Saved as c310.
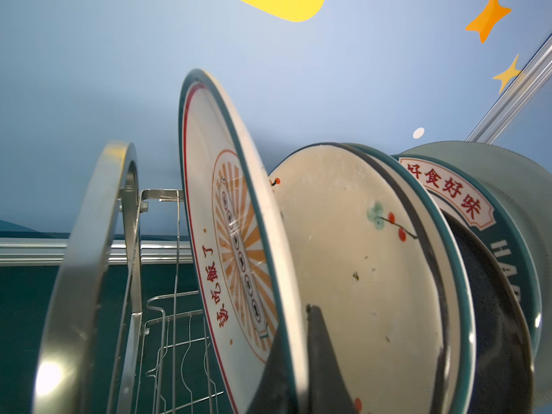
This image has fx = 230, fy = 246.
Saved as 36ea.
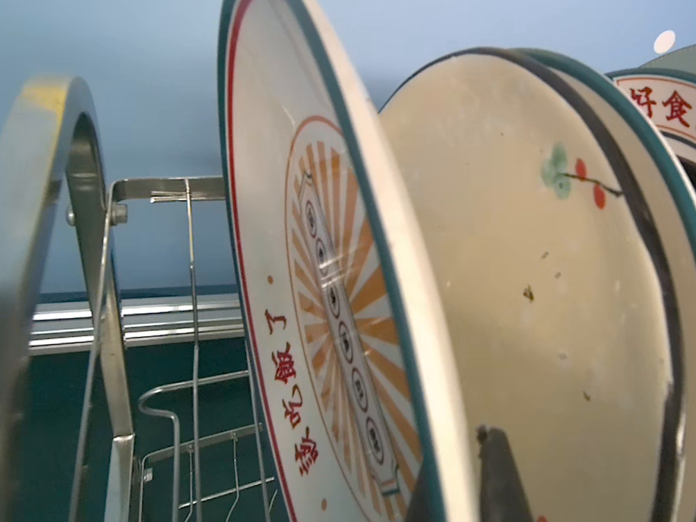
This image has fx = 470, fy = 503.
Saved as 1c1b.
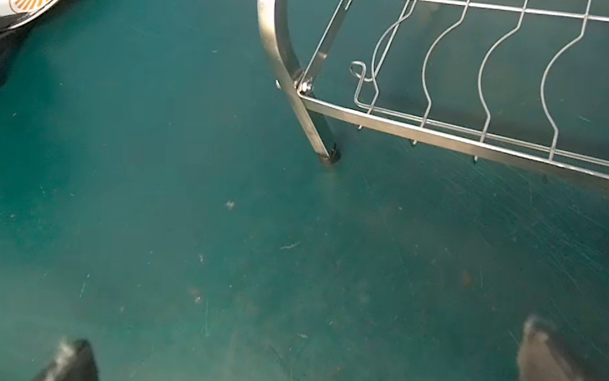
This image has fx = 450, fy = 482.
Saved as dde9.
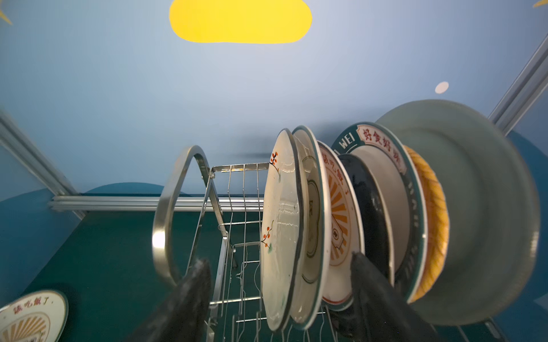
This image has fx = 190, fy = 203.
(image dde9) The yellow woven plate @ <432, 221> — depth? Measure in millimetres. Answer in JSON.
{"result_mm": 170}

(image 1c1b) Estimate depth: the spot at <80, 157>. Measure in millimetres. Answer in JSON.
{"result_mm": 403}

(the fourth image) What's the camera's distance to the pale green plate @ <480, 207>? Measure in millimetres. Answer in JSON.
{"result_mm": 161}

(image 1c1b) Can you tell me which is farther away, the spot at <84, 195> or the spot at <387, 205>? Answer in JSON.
{"result": "spot at <84, 195>"}

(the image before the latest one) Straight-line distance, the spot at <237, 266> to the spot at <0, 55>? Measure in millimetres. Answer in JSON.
{"result_mm": 421}

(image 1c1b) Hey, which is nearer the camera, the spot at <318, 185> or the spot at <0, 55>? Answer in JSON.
{"result": "spot at <318, 185>"}

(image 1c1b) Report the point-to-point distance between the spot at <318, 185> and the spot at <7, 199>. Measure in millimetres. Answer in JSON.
{"result_mm": 294}

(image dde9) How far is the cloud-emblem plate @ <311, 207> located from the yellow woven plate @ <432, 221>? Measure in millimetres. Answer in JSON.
{"result_mm": 109}

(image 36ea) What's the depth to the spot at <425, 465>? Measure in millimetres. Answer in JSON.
{"result_mm": 67}

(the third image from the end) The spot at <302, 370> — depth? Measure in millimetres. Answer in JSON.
{"result_mm": 206}

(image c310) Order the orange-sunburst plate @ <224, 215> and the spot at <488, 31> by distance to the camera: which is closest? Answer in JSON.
{"result": "orange-sunburst plate @ <224, 215>"}

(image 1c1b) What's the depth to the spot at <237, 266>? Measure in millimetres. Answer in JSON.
{"result_mm": 316}

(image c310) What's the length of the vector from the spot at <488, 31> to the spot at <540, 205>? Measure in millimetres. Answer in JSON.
{"result_mm": 364}

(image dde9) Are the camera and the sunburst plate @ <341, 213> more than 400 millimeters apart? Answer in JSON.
{"result": false}

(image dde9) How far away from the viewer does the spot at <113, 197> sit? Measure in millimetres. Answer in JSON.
{"result_mm": 597}

